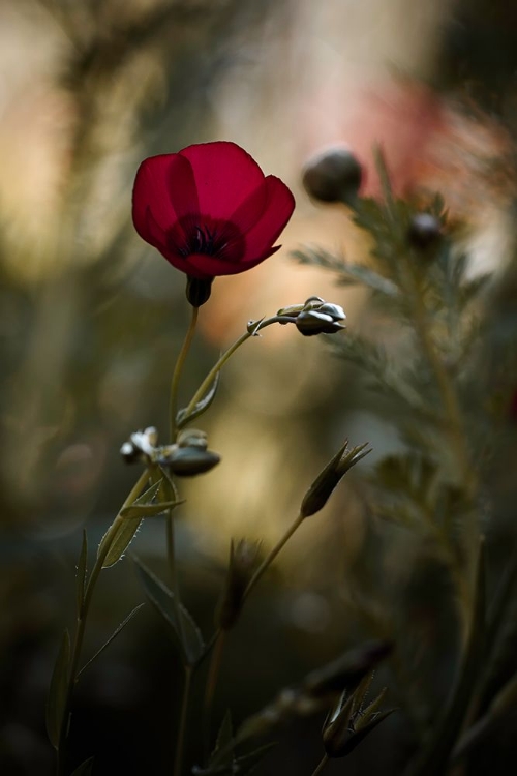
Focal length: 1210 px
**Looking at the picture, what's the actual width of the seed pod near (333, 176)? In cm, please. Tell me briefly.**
It measures about 1.5 cm.

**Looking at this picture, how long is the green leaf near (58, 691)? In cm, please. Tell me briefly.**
That's around 2.3 cm.

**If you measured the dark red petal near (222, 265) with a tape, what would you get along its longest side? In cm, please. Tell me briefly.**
1.8 cm, roughly.

